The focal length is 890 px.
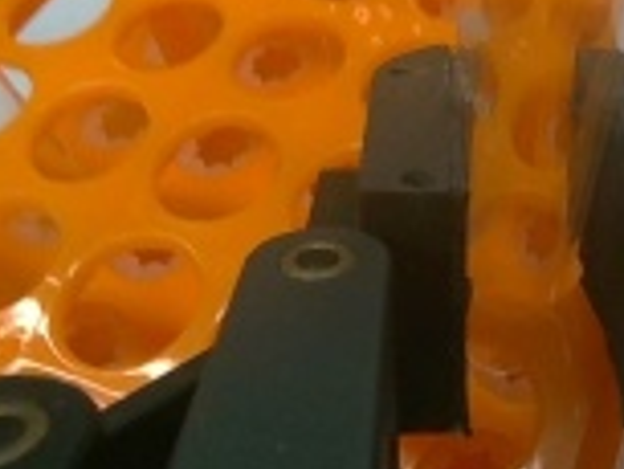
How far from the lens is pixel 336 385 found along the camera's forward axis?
0.207ft

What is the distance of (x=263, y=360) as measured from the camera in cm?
6.6

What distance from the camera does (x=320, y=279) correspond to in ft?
0.245

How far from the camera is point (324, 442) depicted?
0.191 ft

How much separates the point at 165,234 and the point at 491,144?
0.060 meters

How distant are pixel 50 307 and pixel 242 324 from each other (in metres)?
0.059

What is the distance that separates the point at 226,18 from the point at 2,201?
0.044 metres

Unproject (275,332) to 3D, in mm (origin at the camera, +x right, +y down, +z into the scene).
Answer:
(-2, 7, 69)

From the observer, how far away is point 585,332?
0.296ft

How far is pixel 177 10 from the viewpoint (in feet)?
0.500

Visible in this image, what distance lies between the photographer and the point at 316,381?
64 mm

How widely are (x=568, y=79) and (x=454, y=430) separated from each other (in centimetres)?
3.6

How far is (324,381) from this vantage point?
0.063 m

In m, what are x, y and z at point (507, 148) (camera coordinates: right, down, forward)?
(0.017, -0.008, 0.077)

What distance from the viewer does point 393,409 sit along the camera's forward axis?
68 millimetres

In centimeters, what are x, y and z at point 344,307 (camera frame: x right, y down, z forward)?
(0.3, 0.6, 7.1)

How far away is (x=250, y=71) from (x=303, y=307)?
0.078 metres
